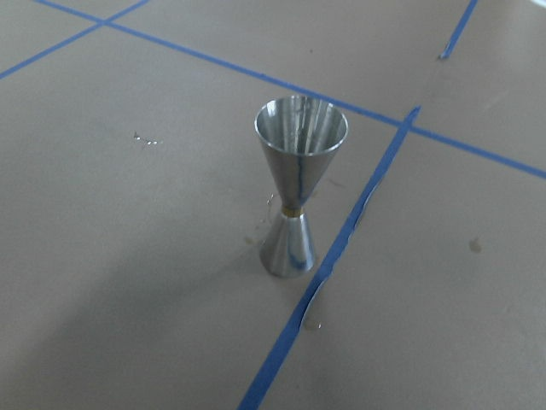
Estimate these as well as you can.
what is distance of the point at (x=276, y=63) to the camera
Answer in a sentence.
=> Measured from the camera, the point at (x=276, y=63) is 46.5 cm away.
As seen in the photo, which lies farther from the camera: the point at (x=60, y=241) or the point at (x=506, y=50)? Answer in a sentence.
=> Comparing how far the point at (x=60, y=241) and the point at (x=506, y=50) are from the camera, the farther is the point at (x=506, y=50).
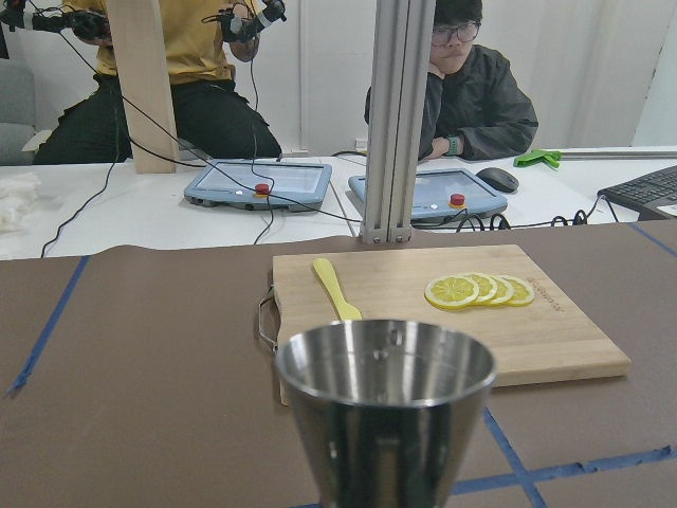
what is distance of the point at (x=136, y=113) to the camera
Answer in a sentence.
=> Measured from the camera, the point at (x=136, y=113) is 113.5 cm away.
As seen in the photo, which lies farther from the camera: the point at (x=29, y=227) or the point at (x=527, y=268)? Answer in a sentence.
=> Comparing how far the point at (x=29, y=227) and the point at (x=527, y=268) are from the camera, the farther is the point at (x=29, y=227).
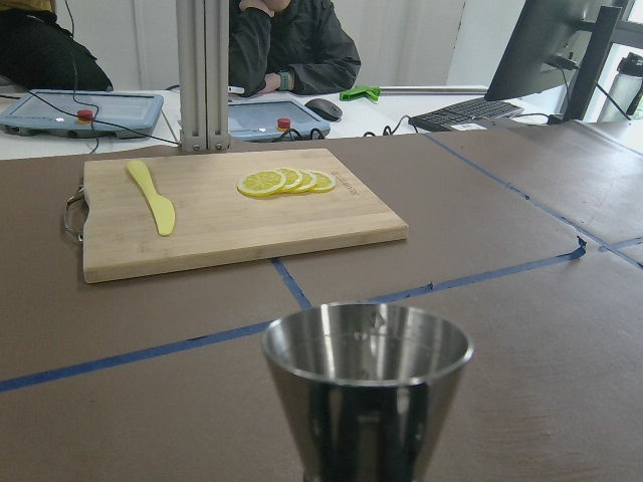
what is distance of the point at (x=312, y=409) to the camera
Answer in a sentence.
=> Measured from the camera, the point at (x=312, y=409) is 9.3 cm away.
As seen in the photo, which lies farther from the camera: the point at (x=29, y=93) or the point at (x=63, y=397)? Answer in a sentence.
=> Comparing how far the point at (x=29, y=93) and the point at (x=63, y=397) are from the camera, the farther is the point at (x=29, y=93).
